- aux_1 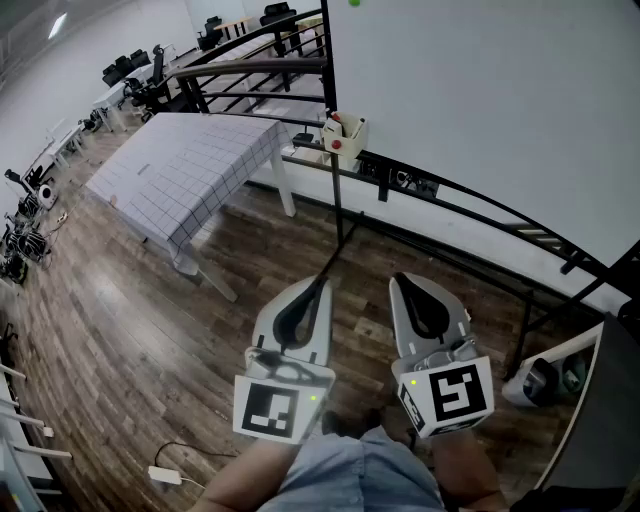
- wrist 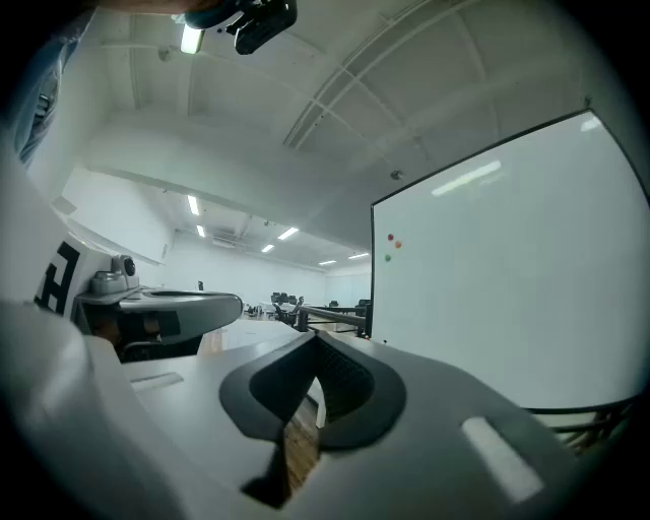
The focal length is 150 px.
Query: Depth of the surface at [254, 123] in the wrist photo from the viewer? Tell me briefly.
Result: Looks like 1.75m.
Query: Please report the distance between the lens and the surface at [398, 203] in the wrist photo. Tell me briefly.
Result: That's 0.69m.
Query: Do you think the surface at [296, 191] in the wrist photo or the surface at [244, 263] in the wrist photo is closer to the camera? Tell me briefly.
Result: The closer one is the surface at [296, 191] in the wrist photo.
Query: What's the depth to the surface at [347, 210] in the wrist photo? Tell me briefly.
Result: It's roughly 2.75m from the lens.
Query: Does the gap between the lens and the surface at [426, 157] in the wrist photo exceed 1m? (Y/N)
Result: Y
